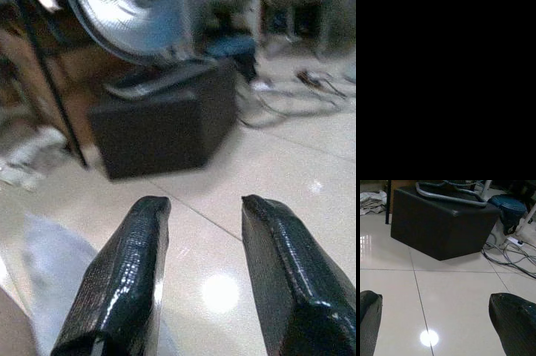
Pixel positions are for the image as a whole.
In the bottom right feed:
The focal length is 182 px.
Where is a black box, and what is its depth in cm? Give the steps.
Location: (443, 222)
Endpoints: (433, 258), (447, 200)
Size in the image = √((447 − 433)² + (258 − 200)²) = 60 px
Actual size ≈ 31.5 cm
Distance = focal length × actual size / size in the image = 182 × 31.5 / 60 = 95.5 cm
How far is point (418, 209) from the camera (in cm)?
93.9
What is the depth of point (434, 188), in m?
1.007
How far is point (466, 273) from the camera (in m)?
1.040
